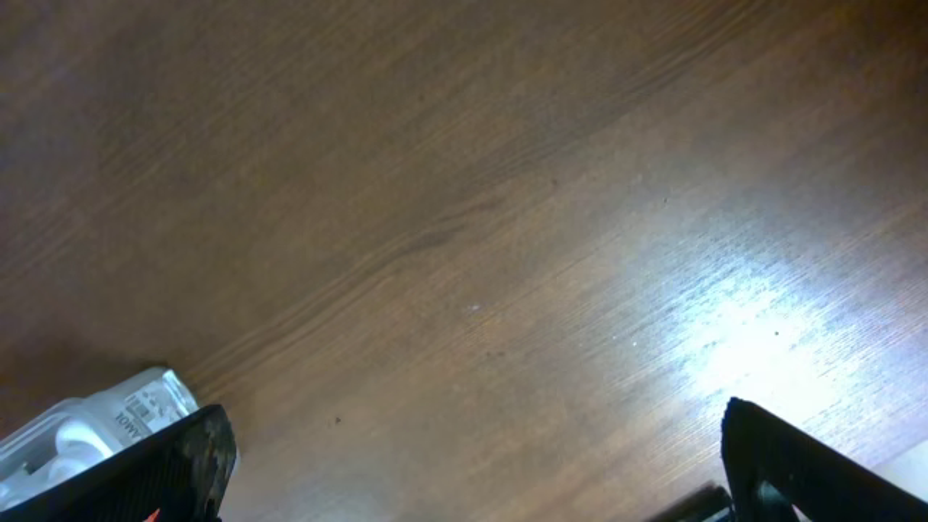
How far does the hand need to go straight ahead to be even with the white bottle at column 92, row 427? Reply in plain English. About 15.7 cm along the axis.
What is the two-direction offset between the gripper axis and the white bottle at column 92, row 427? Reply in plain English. You'd move 24.1 cm to the left and 15.4 cm down.
